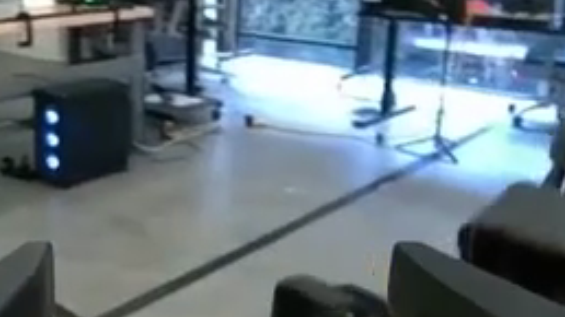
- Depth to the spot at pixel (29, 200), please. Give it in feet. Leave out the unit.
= 10.5
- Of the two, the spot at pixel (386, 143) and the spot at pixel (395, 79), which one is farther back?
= spot at pixel (395, 79)
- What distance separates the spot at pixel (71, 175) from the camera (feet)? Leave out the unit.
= 11.1
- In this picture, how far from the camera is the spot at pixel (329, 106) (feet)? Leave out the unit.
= 16.1
